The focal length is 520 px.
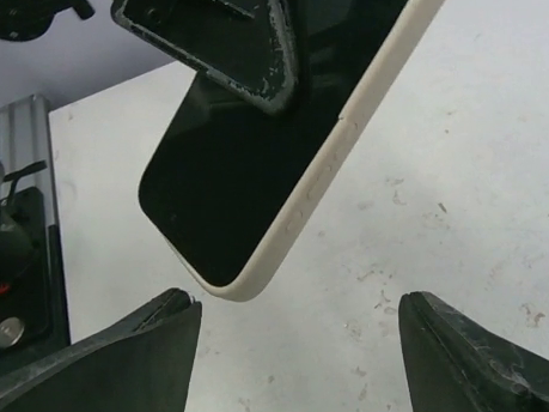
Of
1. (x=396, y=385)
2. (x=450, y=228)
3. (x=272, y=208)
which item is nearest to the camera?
(x=272, y=208)

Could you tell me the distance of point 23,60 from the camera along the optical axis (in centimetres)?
69.4

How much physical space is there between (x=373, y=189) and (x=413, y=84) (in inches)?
6.12

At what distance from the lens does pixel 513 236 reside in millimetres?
417

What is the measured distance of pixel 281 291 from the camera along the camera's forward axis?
1.435 ft

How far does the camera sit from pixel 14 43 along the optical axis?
2.227 ft

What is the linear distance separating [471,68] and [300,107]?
1.543ft

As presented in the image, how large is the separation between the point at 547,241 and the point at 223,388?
0.932 ft

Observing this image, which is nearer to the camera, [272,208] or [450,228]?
[272,208]

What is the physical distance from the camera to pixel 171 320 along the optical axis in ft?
0.405

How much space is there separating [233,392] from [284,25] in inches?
11.88

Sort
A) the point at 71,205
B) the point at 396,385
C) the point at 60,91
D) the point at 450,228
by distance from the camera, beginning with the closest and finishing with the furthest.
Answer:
the point at 396,385 < the point at 450,228 < the point at 71,205 < the point at 60,91

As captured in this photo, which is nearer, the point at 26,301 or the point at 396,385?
the point at 396,385

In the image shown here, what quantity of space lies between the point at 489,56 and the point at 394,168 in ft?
0.632

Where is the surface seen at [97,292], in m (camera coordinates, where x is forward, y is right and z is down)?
(0.485, -0.163, 0.081)

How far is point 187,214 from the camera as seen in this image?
0.597ft

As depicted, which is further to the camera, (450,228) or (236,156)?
(450,228)

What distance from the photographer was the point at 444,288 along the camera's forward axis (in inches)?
15.84

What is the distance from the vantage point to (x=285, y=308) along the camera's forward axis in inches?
16.77

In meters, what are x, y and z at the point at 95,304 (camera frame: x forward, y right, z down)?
(0.478, -0.163, 0.090)

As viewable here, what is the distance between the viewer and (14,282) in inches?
19.84

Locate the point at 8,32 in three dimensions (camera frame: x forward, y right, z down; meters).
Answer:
(0.290, -0.141, -0.092)

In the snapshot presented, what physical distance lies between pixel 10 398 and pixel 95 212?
509 mm
